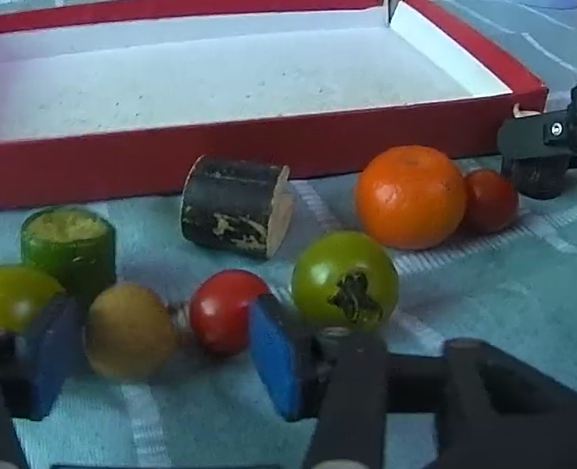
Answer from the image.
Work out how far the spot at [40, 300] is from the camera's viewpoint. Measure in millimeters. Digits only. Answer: 160
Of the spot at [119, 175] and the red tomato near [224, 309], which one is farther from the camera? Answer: spot at [119, 175]
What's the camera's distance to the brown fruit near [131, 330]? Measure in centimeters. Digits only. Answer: 15.9
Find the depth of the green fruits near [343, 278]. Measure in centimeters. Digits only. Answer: 17.6
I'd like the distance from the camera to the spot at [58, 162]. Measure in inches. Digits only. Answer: 8.9
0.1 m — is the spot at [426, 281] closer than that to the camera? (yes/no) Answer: no
